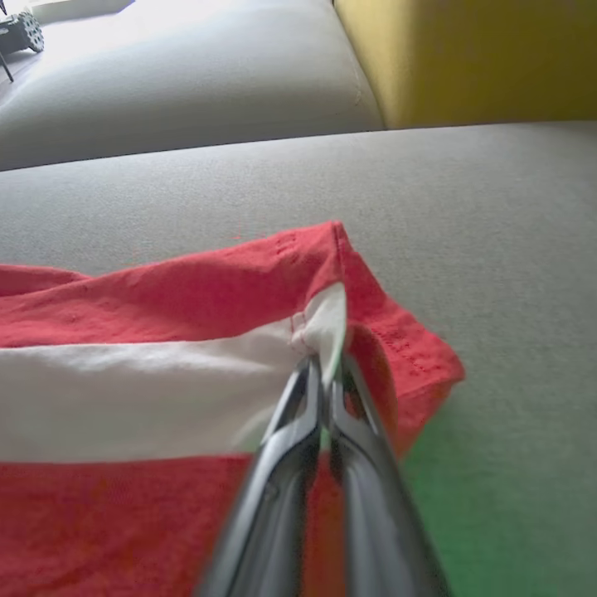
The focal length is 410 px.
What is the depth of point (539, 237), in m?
0.223
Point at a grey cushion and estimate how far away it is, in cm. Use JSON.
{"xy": [231, 71], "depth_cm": 53.8}
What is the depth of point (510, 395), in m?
0.160
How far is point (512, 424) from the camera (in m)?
0.152
